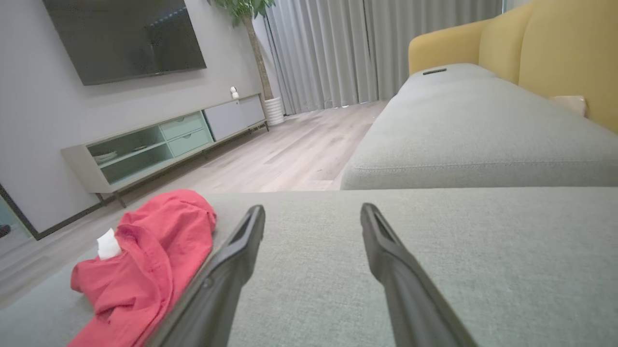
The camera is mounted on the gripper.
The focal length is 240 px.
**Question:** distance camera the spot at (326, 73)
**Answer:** About 3.536 metres

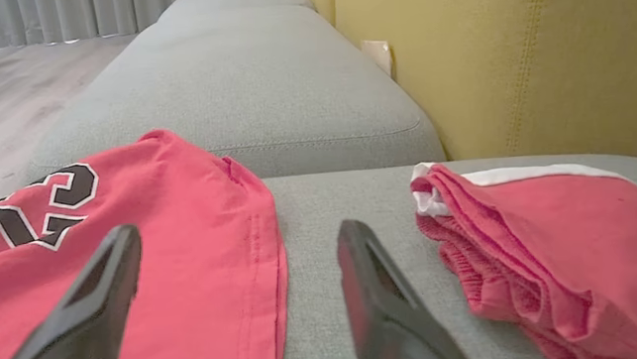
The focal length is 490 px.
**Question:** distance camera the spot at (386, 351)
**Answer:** About 0.082 metres

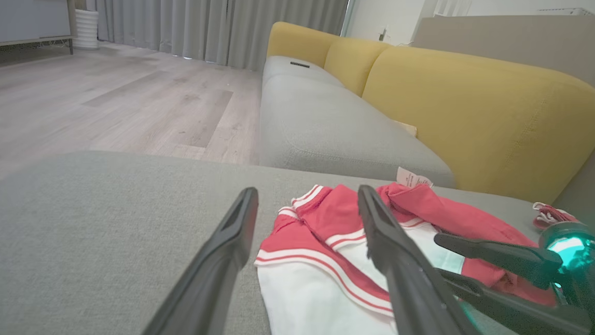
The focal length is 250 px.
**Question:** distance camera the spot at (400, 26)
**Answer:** About 1.907 metres

